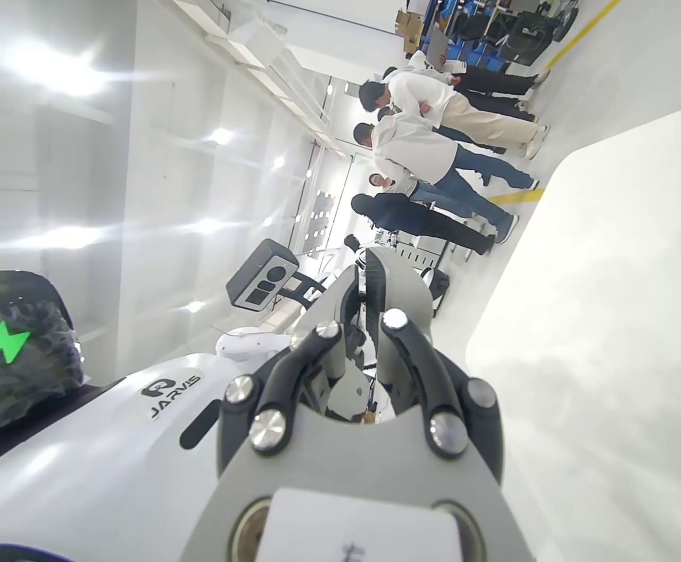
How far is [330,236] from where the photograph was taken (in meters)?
7.829

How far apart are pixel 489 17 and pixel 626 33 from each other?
2.316 meters

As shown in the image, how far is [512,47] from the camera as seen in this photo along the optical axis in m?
2.868

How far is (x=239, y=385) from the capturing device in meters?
0.076

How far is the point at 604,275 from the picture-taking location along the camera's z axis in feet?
1.205

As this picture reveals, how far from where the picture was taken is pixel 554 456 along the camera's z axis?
0.334m

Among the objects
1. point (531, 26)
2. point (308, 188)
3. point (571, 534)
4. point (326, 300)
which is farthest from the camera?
point (308, 188)

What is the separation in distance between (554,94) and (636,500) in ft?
9.975

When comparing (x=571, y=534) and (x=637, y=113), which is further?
(x=637, y=113)

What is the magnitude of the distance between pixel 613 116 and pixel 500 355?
180.2 cm

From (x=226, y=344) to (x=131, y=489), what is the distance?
0.977 feet

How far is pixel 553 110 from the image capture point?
209.7cm

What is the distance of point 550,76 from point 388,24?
3219 mm

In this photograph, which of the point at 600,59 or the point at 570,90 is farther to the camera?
the point at 570,90

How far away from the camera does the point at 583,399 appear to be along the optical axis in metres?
0.326

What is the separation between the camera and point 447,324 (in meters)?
2.689

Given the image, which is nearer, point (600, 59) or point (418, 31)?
point (600, 59)

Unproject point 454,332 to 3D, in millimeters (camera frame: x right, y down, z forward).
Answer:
(962, 719, 2430)

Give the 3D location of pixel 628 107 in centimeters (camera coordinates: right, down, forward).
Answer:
(147.6, -86.0, 130.4)

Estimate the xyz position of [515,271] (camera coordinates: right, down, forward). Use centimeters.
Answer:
(38.5, 2.2, 59.0)

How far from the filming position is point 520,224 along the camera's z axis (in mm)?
1961

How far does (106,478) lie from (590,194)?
0.816 meters

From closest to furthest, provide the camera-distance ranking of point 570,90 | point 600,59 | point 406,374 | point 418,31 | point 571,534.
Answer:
point 406,374
point 571,534
point 600,59
point 570,90
point 418,31
